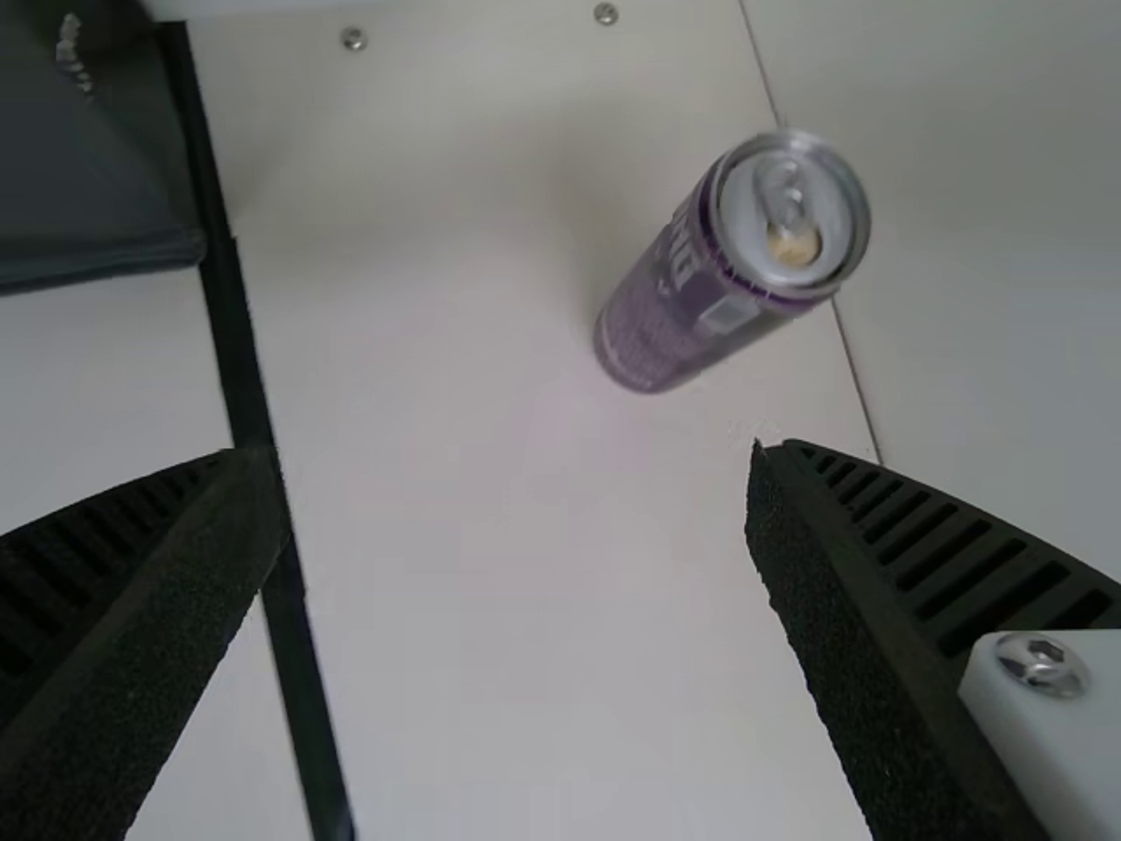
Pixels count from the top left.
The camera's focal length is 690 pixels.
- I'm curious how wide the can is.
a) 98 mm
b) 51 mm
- b
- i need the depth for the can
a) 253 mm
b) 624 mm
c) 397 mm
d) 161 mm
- a
